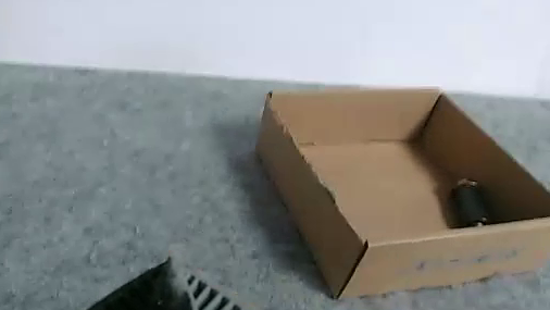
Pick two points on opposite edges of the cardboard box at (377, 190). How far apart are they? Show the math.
True size: about 16.7 cm
Opposite edges: (282, 195), (539, 182)
Size in pixels = sqrt((539 - 282)^2 + (195 - 182)^2) = 257 px
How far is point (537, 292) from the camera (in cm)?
30.8
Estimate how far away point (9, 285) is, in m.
0.262
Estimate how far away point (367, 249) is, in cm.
25.0
